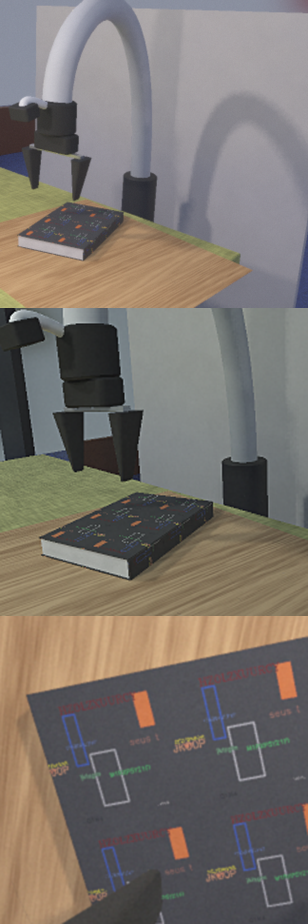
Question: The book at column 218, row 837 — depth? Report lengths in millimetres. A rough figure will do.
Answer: approx. 217mm

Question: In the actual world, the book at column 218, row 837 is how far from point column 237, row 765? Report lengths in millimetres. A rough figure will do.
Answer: approx. 36mm

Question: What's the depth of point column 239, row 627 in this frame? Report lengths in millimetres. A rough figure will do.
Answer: approx. 214mm

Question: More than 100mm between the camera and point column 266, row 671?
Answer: yep

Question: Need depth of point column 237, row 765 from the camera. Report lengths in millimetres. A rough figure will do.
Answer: approx. 207mm

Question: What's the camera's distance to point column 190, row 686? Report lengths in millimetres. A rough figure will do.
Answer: approx. 205mm

